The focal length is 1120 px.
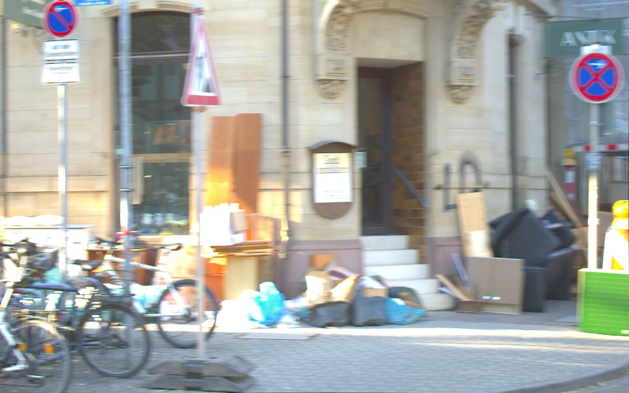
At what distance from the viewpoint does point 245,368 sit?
8.82 meters

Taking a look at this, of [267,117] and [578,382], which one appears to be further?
[267,117]

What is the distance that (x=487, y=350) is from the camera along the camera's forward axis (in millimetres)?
10985

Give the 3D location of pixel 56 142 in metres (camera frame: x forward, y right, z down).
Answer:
(14.76, -3.36, -0.65)

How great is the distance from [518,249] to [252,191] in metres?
3.67

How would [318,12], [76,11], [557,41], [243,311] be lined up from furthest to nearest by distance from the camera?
1. [557,41]
2. [318,12]
3. [243,311]
4. [76,11]

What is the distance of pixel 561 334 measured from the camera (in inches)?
494

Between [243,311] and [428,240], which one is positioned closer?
[243,311]

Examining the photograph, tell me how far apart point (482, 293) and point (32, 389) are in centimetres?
761

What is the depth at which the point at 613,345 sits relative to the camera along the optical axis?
11748 millimetres

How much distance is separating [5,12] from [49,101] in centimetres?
143

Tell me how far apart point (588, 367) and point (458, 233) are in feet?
15.8

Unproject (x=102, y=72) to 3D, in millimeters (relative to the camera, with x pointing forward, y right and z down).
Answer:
(14596, -2731, -1554)

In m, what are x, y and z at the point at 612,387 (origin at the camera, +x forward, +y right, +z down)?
(9.51, 2.54, 1.64)

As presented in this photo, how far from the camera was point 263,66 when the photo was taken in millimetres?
14054

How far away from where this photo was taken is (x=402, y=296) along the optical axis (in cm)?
1356

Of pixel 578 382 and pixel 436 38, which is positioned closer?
pixel 578 382

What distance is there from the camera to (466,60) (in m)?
14.8

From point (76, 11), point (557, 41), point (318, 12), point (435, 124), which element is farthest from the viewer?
point (557, 41)

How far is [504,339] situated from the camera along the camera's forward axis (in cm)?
1196

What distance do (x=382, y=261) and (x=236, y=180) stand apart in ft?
7.60

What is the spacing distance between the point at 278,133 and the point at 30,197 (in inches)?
138

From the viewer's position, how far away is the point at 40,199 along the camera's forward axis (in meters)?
14.8
